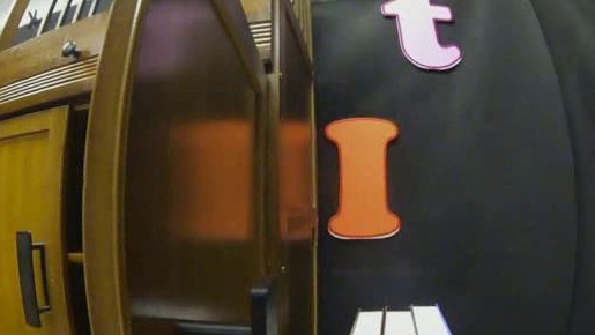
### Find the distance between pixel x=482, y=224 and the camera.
approx. 79.3 cm

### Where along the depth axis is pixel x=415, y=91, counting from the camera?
approx. 87.3 cm

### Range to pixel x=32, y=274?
approx. 37.1 cm

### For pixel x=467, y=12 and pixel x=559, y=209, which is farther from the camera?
pixel x=467, y=12

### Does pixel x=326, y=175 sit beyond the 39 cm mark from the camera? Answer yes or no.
yes

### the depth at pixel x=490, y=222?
approx. 79.1 cm

